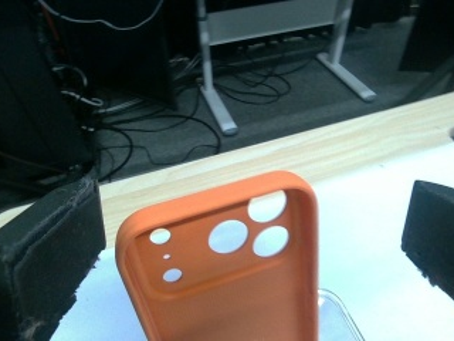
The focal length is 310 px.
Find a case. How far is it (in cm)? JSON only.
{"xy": [223, 277], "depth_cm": 13.2}
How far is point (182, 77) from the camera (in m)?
1.730
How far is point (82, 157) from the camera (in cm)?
121.9
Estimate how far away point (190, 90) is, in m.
1.679
